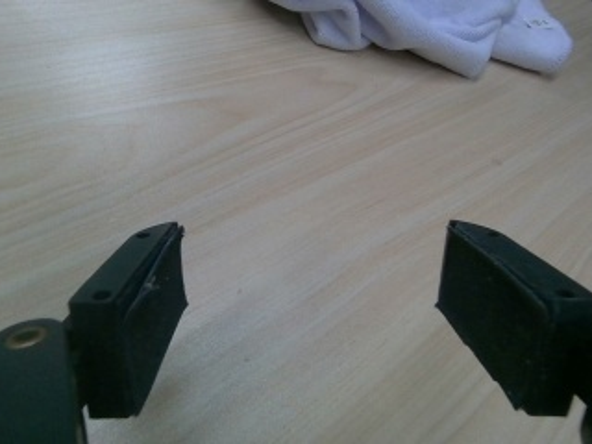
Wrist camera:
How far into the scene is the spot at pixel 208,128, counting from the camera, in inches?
7.9 in
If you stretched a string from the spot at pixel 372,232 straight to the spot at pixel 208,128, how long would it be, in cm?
9.6 cm
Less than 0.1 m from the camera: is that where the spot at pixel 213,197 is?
no
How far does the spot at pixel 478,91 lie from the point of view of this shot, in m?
0.301 m
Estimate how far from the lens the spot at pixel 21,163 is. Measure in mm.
159 mm
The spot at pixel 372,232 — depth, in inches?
7.6 in
